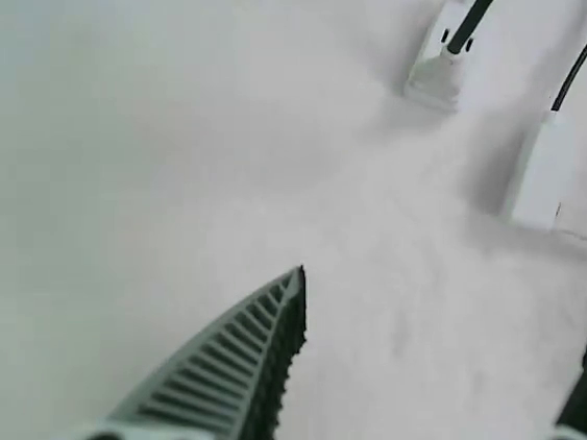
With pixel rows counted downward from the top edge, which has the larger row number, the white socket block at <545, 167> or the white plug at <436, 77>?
the white socket block
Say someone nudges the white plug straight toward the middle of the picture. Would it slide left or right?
left
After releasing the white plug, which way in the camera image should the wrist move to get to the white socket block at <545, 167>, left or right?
right
